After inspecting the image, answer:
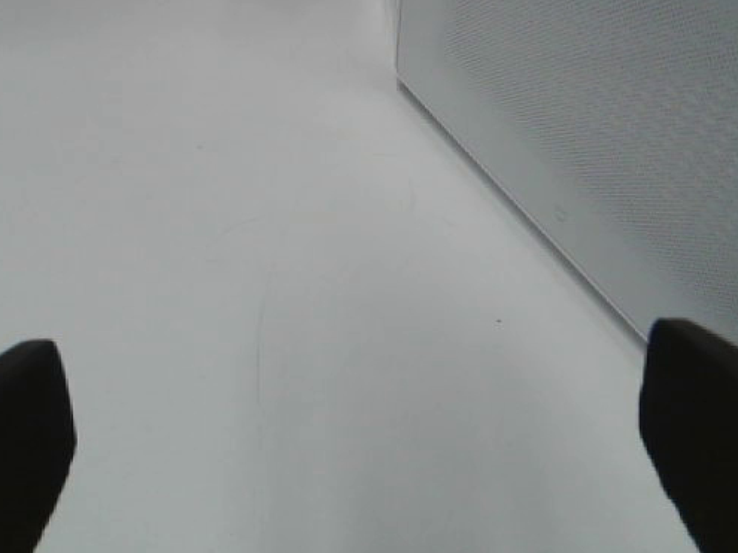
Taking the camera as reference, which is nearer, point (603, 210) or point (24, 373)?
point (24, 373)

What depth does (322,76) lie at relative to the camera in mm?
554

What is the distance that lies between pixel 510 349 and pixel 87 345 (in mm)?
238

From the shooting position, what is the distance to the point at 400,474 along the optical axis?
1.241ft

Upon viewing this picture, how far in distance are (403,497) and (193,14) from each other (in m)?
0.428

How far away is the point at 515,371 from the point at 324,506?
0.127m

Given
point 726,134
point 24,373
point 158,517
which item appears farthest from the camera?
point 158,517

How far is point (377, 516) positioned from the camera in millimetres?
366

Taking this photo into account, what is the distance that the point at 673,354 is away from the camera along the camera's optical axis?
0.112 m

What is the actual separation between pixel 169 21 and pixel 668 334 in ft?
1.847

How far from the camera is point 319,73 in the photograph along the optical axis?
55.6 cm

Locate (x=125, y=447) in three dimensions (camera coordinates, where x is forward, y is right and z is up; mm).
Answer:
(382, -124, -87)

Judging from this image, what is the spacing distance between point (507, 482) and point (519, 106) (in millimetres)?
205

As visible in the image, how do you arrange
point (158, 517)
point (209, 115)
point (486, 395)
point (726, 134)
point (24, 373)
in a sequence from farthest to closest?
point (209, 115), point (486, 395), point (158, 517), point (726, 134), point (24, 373)

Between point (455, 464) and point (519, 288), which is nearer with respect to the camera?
point (455, 464)

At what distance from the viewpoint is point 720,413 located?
0.331 feet

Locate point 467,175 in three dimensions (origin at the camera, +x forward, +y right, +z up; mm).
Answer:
(499, 67, 69)

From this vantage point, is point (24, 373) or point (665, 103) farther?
point (665, 103)

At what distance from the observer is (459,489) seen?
14.75 inches

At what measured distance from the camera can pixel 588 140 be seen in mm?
381

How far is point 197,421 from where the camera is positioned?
391 mm

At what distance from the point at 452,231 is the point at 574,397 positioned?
127 millimetres

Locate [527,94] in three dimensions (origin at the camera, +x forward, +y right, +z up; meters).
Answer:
(0.409, 0.089, 0.102)
